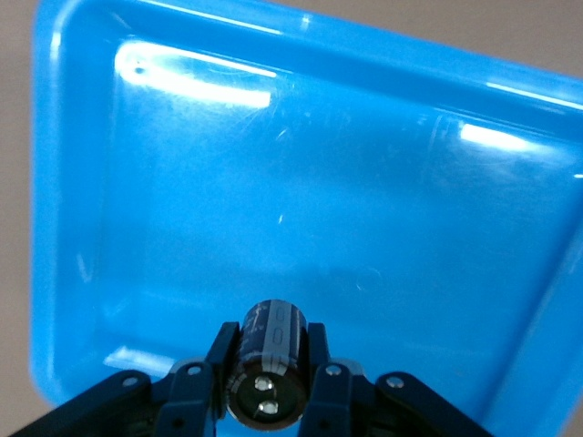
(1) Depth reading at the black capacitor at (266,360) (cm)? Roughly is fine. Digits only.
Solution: 12
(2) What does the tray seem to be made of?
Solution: Smooth, glossy plastic
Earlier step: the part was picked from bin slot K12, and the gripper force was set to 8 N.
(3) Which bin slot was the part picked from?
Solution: Slot K12
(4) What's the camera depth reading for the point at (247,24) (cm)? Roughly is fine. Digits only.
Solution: 16
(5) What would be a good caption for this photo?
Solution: A black gripper holds a small dark cylinder over a shiny blue tray.
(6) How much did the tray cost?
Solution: The photo doesn't show a price, so I can't tell what the tray cost.
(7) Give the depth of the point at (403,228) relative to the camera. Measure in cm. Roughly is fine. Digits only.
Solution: 22
